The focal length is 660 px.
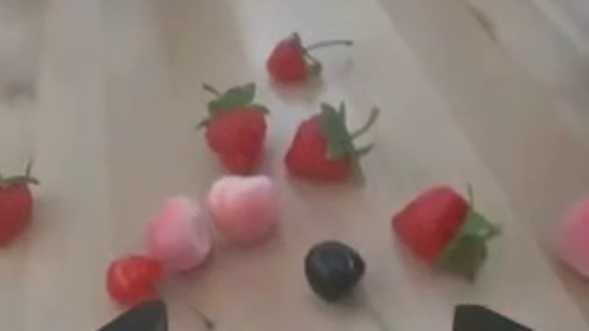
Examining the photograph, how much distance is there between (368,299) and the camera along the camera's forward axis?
28.1 cm

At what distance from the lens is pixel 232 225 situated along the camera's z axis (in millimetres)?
300

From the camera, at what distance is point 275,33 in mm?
443

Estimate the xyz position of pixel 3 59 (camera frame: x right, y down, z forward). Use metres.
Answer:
(-0.215, -0.078, 0.476)

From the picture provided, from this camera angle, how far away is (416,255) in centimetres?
29.2

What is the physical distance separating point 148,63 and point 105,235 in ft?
0.496

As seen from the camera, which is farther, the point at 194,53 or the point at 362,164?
the point at 194,53

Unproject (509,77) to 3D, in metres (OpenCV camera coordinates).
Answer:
(0.118, -0.048, 0.374)

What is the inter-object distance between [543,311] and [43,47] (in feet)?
1.265

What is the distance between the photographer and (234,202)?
29.9cm

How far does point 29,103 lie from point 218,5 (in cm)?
15.2

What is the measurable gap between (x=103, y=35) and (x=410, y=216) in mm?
296

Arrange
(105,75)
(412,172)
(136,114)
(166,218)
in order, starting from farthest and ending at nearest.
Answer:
(105,75) → (136,114) → (412,172) → (166,218)

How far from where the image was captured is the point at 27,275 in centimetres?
32.0

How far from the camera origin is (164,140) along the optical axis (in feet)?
1.249

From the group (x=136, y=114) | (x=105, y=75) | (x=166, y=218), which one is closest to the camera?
(x=166, y=218)

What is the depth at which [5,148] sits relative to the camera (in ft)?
1.310

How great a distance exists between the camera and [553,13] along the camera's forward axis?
41.0 centimetres

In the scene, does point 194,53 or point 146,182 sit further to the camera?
point 194,53

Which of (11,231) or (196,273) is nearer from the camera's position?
(196,273)

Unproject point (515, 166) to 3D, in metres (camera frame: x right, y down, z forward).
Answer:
(0.107, 0.001, 0.325)

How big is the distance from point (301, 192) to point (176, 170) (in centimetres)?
7.4

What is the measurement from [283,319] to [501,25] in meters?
0.238
